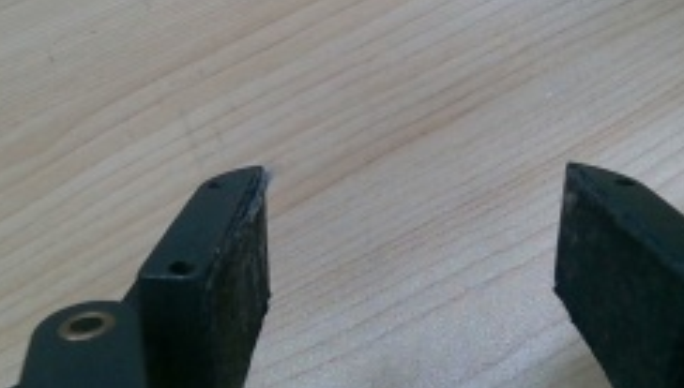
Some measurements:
Along the viewing direction, how far away is the spot at pixel column 592, row 158? Around 0.167 m.
The spot at pixel column 80, row 175 — depth? Estimated at 0.204 m.
Quick one: depth of the spot at pixel column 437, row 212? 0.169 m from the camera.
Now find how far the spot at pixel column 99, row 344 is from the spot at pixel column 229, row 119. About 0.143 m, straight-line.
